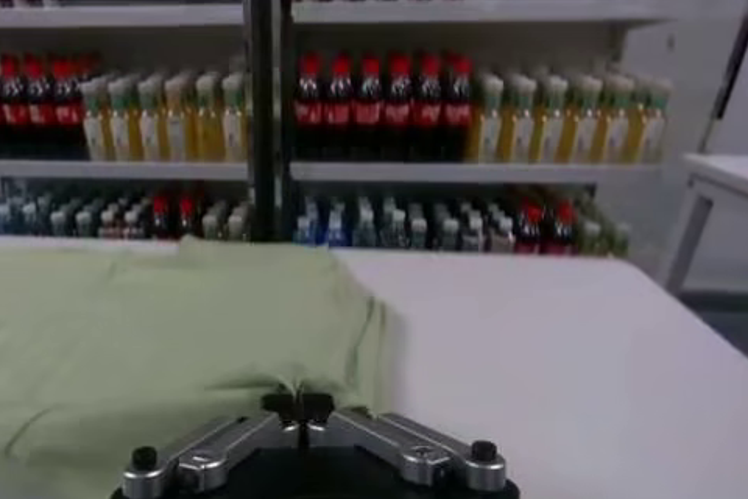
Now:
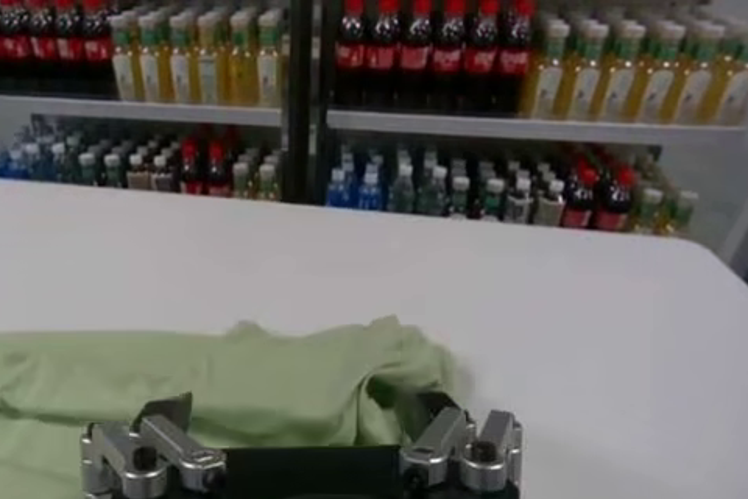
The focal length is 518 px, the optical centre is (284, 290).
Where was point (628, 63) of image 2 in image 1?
[557, 113]
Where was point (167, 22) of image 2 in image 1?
[135, 87]
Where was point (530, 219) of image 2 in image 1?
[485, 255]
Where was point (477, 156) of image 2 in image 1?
[432, 200]
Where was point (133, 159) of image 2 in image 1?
[104, 216]
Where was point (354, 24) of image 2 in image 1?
[311, 85]
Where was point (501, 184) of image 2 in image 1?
[455, 225]
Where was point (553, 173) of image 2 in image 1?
[502, 212]
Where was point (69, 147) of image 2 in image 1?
[40, 207]
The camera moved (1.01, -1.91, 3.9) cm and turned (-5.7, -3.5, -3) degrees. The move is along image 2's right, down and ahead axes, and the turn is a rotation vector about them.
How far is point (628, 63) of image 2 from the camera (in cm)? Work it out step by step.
In image 1: (557, 113)
Lens distortion: small
Corrected for the turn = (557, 113) rotated by (5.7, 3.5, 3) degrees = (622, 62)
Shift in x = 622 - 628 = -6 px, too small to triangulate
Estimated depth: about 106.5 cm
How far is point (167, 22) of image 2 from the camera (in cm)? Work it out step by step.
In image 1: (135, 87)
Lens distortion: small
Corrected for the turn = (135, 87) rotated by (5.7, 3.5, 3) degrees = (175, 22)
Shift in x = 175 - 167 = 8 px, too small to triangulate
Estimated depth: about 123.4 cm
